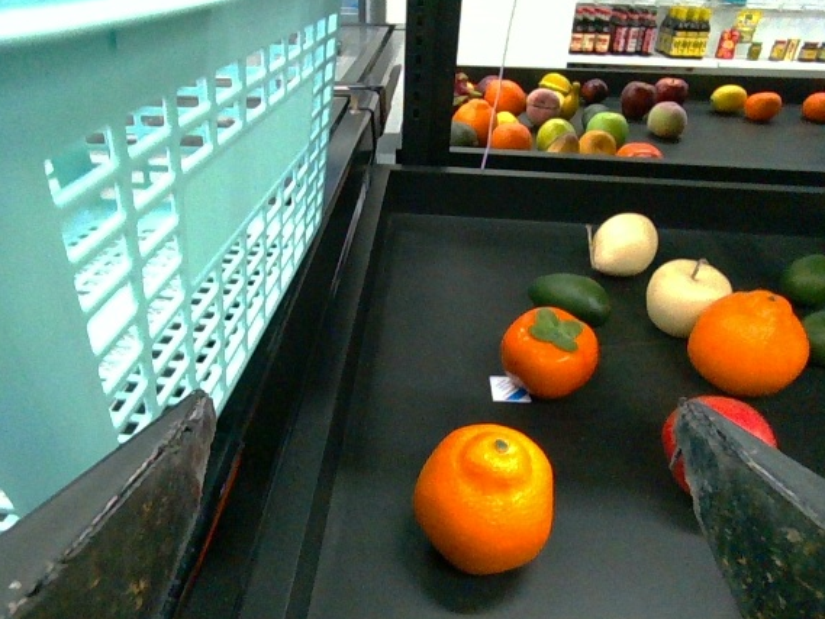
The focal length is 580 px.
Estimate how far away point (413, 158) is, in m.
1.135
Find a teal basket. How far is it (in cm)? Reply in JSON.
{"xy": [119, 186], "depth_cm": 16.9}
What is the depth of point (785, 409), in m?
0.562
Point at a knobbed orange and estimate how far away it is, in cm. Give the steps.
Position in the image: (483, 496)
Endpoints: (484, 424), (484, 574)
Size in the image = 574 - 424 = 150 px
Physical size: about 9.6 cm
Depth = focal length * physical size / size in the image = 580 * 9.6 / 150 = 37.1 cm
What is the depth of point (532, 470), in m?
0.380
